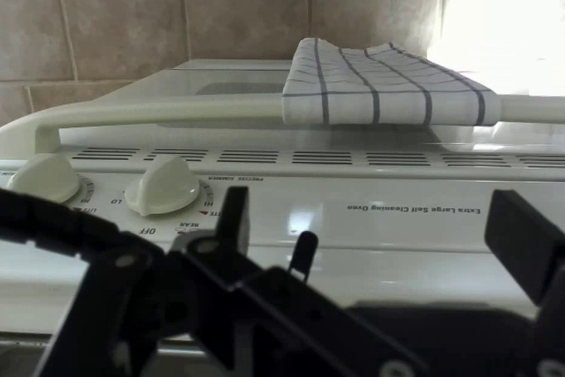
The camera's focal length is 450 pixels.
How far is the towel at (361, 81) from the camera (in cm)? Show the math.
Actual size ~ 15.8 cm
Edge pixels: (286, 80), (479, 83)
Size in the image = sqrt((479 - 286)**2 + (83 - 80)**2) = 193 px
Distance from the camera = focal length * actual size / size in the image = 450 * 15.8 / 193 = 36.8 cm
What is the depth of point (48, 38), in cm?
117.2
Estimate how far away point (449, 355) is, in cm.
8.3
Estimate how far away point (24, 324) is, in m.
0.271
